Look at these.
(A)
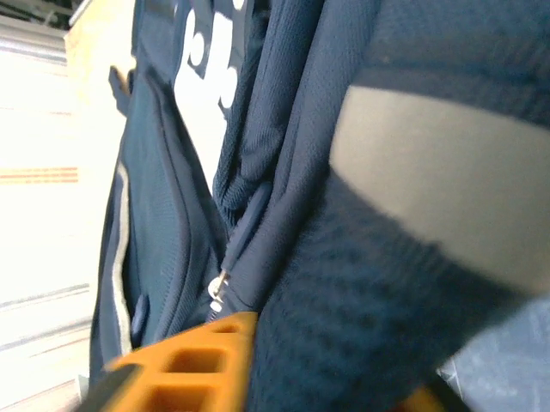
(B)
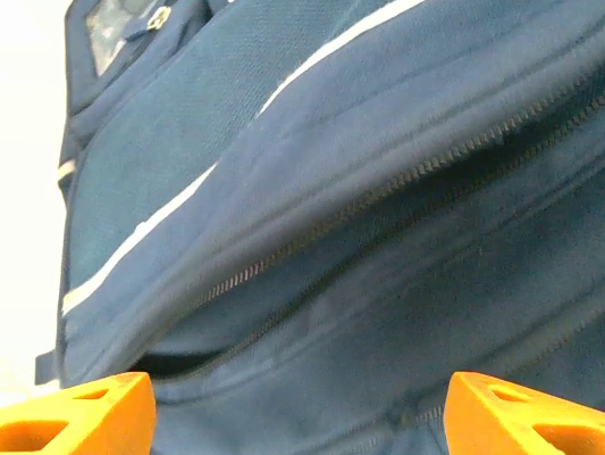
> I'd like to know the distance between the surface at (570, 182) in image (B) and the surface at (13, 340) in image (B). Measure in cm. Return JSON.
{"estimate_cm": 44.5}
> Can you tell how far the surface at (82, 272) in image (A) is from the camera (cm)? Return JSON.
{"estimate_cm": 66.1}
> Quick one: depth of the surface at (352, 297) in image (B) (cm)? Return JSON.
{"estimate_cm": 13.4}
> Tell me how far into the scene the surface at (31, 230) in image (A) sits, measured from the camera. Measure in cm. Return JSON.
{"estimate_cm": 60.4}
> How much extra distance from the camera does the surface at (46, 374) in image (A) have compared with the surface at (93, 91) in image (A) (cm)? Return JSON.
{"estimate_cm": 11.1}
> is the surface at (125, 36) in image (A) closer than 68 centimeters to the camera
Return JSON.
{"estimate": true}
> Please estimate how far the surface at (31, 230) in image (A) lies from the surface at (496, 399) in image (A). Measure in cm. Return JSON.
{"estimate_cm": 70.2}
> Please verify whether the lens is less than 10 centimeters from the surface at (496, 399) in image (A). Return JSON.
{"estimate": false}
